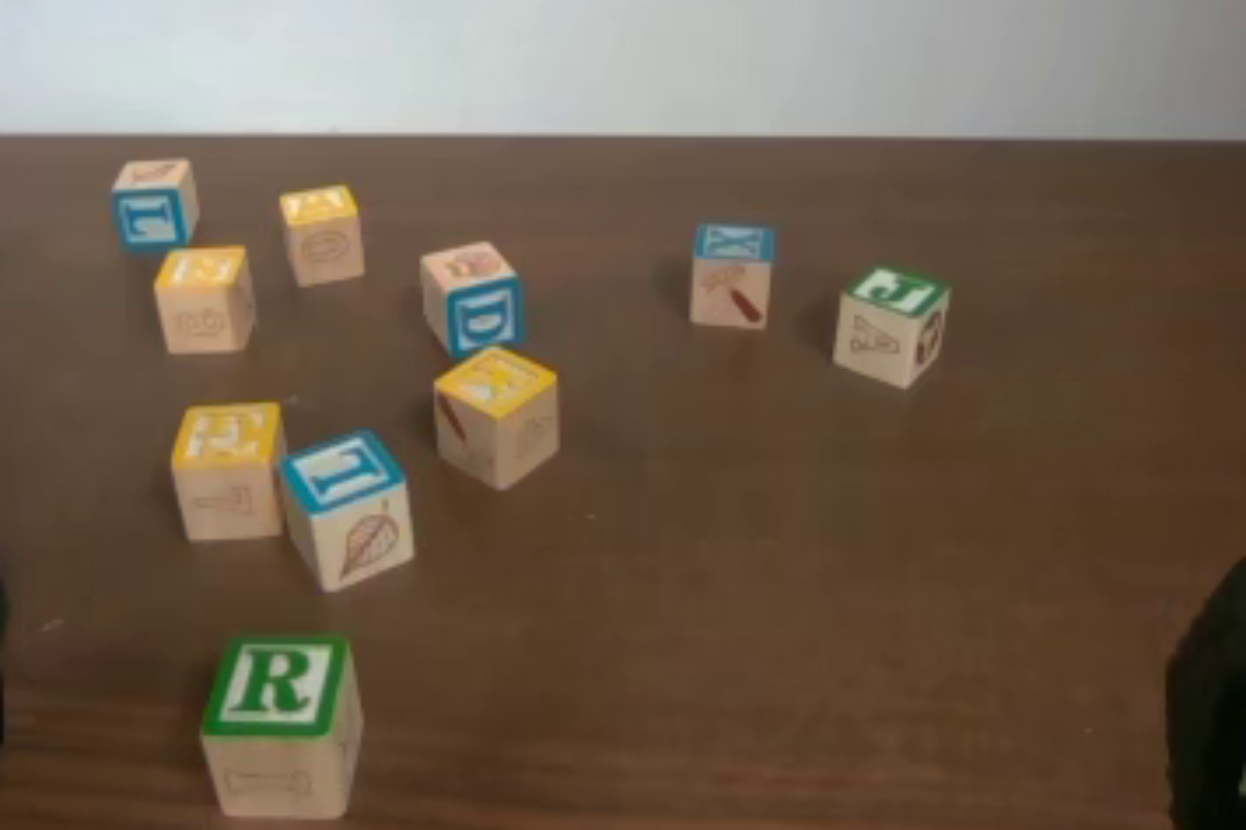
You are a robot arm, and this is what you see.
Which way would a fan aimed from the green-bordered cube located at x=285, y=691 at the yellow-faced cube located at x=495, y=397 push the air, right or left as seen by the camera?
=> right
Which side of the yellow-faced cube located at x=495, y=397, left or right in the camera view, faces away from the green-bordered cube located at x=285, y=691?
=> right
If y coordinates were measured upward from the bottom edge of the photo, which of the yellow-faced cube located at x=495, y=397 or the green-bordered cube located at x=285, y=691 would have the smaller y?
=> the green-bordered cube
